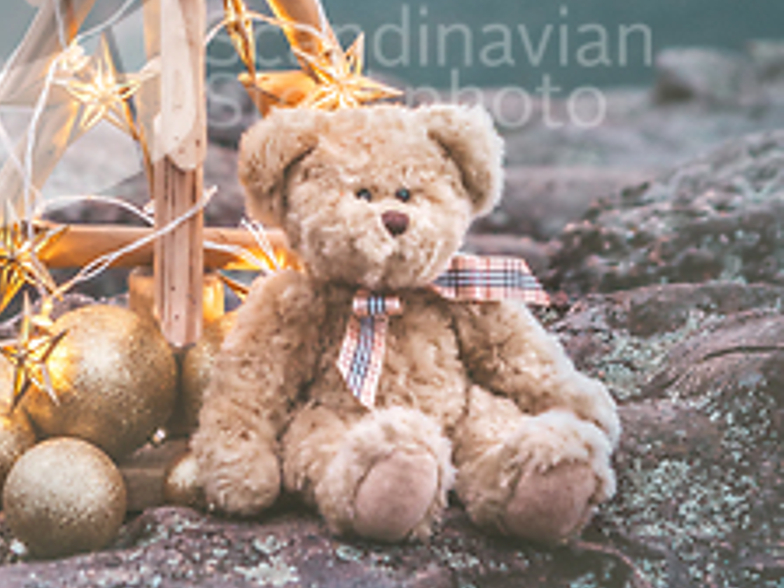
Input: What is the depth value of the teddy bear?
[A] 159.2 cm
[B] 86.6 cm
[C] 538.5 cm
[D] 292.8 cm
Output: [B]
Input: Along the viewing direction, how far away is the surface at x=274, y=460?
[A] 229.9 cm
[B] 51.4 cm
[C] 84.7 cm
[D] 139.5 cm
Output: [C]
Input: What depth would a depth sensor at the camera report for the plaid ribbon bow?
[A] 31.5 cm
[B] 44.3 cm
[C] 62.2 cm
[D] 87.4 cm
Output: [D]
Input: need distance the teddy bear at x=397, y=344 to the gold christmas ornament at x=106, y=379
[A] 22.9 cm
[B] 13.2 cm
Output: [B]
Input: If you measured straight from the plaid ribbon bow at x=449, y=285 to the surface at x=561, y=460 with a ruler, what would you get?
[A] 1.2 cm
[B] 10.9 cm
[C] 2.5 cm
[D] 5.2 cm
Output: [B]
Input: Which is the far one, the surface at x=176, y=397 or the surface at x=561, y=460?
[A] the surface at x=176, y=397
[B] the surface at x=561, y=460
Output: [A]
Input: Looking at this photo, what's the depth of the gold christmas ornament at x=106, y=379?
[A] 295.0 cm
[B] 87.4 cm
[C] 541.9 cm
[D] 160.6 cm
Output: [B]
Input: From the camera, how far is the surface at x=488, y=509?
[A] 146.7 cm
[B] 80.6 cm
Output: [B]
